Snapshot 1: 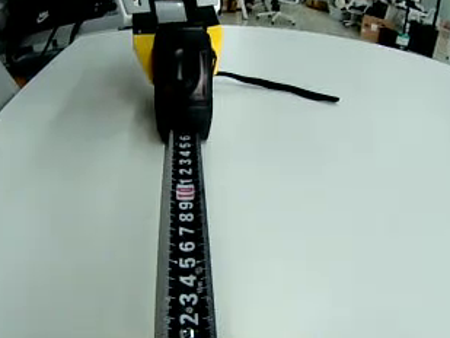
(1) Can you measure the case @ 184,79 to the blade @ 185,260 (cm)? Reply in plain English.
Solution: It comes to 12.7 centimetres.
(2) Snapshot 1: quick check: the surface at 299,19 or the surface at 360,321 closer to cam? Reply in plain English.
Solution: The surface at 360,321, it seems.
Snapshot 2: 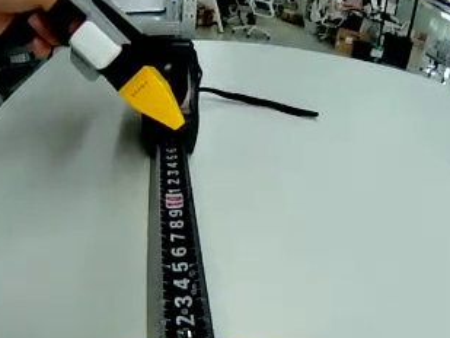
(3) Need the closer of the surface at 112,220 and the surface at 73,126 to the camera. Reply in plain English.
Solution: The surface at 112,220, I think.
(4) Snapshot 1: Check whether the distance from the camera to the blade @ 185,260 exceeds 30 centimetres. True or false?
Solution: false
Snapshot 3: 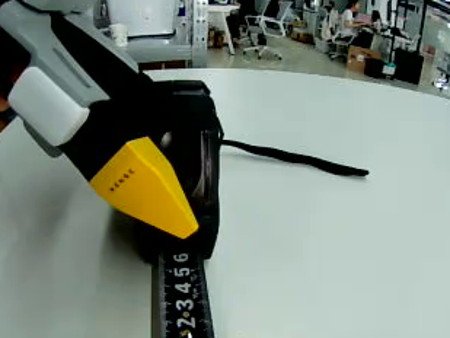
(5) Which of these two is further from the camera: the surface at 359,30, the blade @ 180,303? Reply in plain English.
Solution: The surface at 359,30 is more distant.
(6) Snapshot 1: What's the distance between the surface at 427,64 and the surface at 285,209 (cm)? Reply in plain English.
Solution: About 63.7 centimetres apart.
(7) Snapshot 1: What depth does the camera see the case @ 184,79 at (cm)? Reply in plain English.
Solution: 21.2 centimetres or so.
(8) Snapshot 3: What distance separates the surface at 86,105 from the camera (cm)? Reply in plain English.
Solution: Roughly 10.8 centimetres.
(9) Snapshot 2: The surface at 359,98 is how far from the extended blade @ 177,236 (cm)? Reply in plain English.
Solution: I'd say 38.0 centimetres.
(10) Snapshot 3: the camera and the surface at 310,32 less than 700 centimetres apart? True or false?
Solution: true
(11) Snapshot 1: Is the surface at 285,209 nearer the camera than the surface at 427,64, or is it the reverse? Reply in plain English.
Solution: The surface at 285,209 is nearer.
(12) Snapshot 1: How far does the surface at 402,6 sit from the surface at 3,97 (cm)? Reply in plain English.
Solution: About 546.1 centimetres, straight-line.
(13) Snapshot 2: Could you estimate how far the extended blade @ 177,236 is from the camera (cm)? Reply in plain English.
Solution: Somewhere near 16.4 centimetres.
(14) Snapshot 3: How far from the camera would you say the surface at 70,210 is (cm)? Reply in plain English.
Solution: Maybe 19.5 centimetres.
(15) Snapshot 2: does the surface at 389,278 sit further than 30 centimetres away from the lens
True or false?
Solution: false
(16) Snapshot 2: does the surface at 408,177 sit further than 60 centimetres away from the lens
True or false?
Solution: false
